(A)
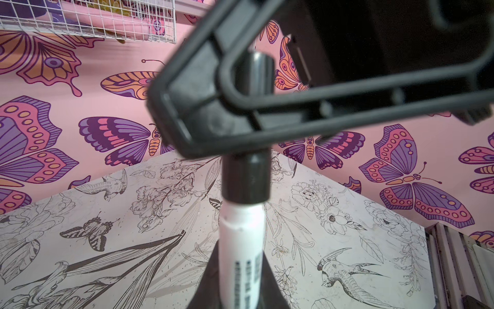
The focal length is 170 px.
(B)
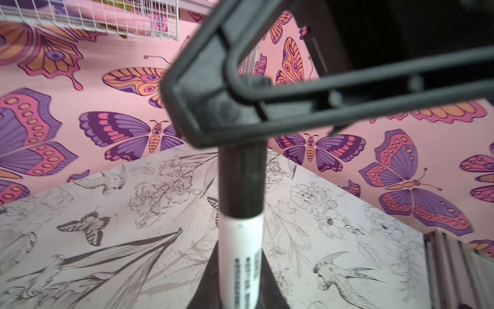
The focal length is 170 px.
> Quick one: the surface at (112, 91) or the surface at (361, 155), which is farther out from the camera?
The surface at (361, 155).
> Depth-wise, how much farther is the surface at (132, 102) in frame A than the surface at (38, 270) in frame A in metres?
0.189 m.
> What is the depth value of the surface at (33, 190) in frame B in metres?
0.387 m.
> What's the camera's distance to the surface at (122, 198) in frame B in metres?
0.407 m.
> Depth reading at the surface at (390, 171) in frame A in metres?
0.522 m.
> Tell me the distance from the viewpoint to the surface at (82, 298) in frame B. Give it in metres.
0.256 m.
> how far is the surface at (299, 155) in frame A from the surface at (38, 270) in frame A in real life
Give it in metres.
0.725 m.
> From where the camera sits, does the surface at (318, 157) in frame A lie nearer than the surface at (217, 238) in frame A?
No.
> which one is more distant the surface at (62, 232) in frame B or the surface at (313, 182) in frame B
The surface at (313, 182) in frame B.
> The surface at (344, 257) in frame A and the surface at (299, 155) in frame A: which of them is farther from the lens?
The surface at (299, 155) in frame A.
